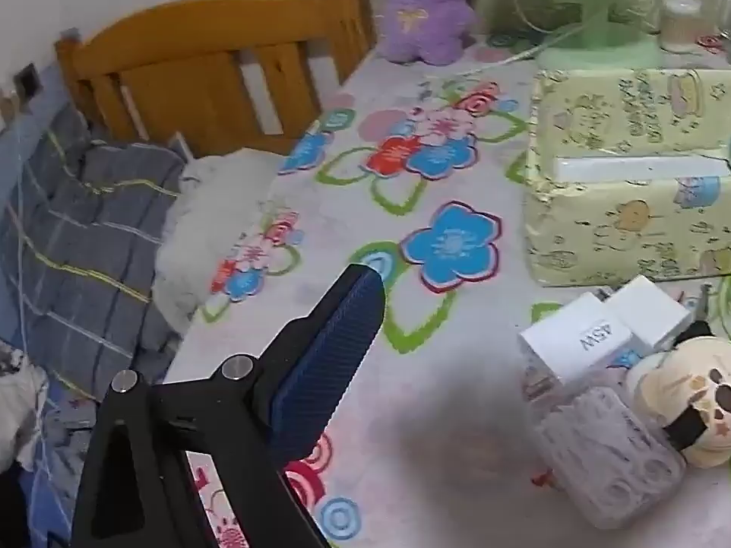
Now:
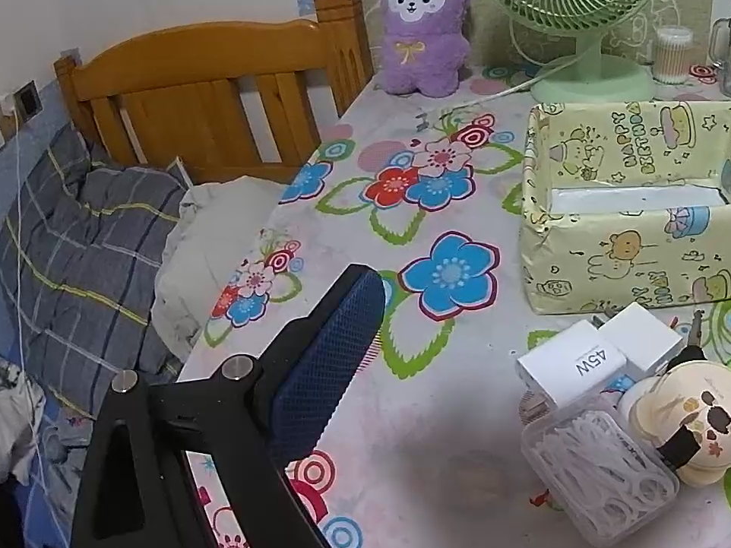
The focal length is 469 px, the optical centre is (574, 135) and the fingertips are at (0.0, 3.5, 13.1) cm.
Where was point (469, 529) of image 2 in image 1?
[470, 508]
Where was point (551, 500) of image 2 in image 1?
[553, 480]
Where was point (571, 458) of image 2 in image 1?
[575, 436]
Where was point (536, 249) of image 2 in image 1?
[541, 219]
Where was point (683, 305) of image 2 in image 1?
[690, 278]
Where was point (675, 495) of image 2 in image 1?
[680, 476]
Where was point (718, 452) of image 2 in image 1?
[725, 432]
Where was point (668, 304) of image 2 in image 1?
[675, 277]
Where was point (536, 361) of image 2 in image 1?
[540, 335]
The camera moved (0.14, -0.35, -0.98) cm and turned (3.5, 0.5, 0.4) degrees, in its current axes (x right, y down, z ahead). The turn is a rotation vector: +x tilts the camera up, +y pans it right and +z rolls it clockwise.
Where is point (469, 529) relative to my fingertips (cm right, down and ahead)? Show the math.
Same point in image 1: (470, 508)
Lens distortion: too large to triangulate
Depth by eye ≈ 18.7 cm
Right of the camera ≈ -5.9 cm
Down from the camera ≈ 22.0 cm
From the fingertips = (right, down, depth) - fingertips = (-5.9, 22.0, 18.7) - (0.0, 3.5, 13.1) = (-5.9, 18.5, 5.6) cm
Would closing now pinch that exact spot? no
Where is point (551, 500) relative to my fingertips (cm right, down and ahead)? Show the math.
Same point in image 1: (553, 480)
Lens distortion: too large to triangulate
Depth by eye ≈ 20.7 cm
Right of the camera ≈ -1.3 cm
Down from the camera ≈ 20.8 cm
From the fingertips = (right, down, depth) - fingertips = (-1.3, 20.8, 20.7) - (0.0, 3.5, 13.1) = (-1.3, 17.3, 7.6) cm
Would closing now pinch that exact spot? no
